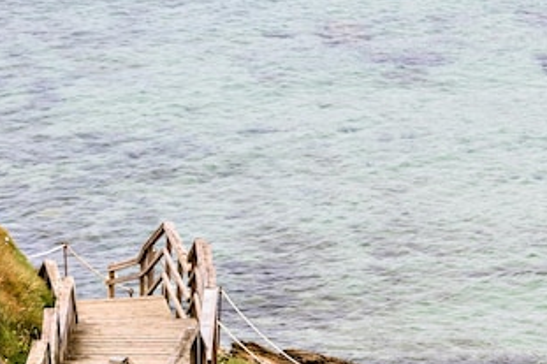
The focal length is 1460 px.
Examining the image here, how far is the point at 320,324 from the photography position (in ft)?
112

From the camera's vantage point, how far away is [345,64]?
2138 inches

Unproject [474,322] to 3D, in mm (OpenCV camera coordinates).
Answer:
(4744, 3329, 34500)

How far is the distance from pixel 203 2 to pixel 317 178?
19443 mm

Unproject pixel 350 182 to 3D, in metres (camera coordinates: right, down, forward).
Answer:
(2.34, 0.00, 44.10)

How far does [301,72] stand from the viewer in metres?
53.4

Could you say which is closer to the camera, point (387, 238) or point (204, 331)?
point (204, 331)

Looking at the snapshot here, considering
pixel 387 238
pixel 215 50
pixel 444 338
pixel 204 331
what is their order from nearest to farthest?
pixel 204 331, pixel 444 338, pixel 387 238, pixel 215 50

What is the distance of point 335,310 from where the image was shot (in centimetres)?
3503

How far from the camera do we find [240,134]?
4796cm

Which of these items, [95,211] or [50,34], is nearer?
[95,211]

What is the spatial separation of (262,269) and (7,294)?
62.7 feet

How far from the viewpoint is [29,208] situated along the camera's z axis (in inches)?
1619

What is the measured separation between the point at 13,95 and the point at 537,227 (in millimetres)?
20346

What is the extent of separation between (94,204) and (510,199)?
1211cm

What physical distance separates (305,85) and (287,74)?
114cm

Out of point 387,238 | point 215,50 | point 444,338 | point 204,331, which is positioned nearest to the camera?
point 204,331

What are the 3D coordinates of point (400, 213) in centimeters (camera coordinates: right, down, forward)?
(362, 90, 4168)

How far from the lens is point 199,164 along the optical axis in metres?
45.2

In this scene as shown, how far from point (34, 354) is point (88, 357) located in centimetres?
183

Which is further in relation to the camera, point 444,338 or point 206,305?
point 444,338

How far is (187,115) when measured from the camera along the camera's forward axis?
4986 cm

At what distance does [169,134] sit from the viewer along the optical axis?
48.0m
